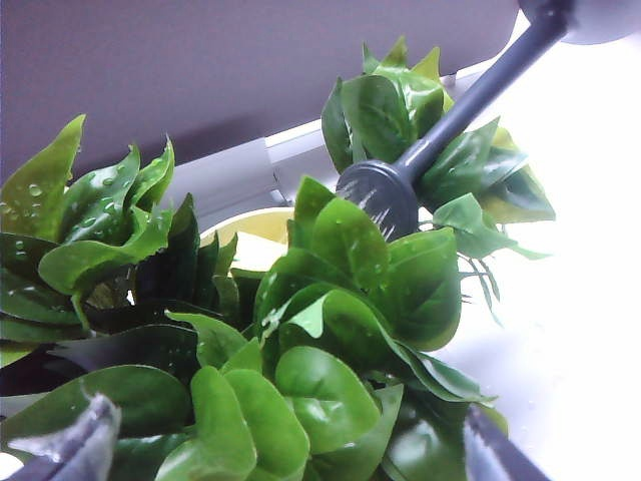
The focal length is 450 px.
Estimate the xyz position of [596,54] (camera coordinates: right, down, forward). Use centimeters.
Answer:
(43.1, -30.2, 73.5)

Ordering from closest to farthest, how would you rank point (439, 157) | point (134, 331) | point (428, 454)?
point (428, 454) < point (134, 331) < point (439, 157)

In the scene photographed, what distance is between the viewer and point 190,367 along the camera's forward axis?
0.610 ft

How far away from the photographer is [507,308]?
17.59 inches

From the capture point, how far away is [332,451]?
14.1 centimetres

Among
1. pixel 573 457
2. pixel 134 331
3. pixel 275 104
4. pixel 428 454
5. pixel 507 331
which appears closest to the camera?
pixel 428 454

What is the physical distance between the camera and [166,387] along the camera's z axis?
0.17m

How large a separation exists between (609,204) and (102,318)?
53.9 cm

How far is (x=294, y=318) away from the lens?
0.15 metres

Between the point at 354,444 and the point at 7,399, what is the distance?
5.25 inches

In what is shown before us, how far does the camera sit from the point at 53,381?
0.625 ft

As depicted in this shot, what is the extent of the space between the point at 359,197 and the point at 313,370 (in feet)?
0.48

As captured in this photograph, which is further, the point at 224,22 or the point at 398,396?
the point at 224,22

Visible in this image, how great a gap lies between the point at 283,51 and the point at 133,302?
37.5cm

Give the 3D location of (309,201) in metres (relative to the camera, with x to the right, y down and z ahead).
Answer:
(-0.008, -0.016, 0.184)

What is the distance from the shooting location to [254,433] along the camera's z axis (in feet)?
0.46

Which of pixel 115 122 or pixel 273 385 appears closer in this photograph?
pixel 273 385

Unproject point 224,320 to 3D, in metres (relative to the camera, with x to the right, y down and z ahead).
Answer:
(-0.047, 0.035, 0.203)

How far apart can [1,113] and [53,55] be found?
75 millimetres

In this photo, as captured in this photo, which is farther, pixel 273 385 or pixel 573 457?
pixel 573 457

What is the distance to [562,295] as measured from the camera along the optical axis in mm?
454

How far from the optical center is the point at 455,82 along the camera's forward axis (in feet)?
2.28

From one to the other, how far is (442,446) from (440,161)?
15.3 centimetres
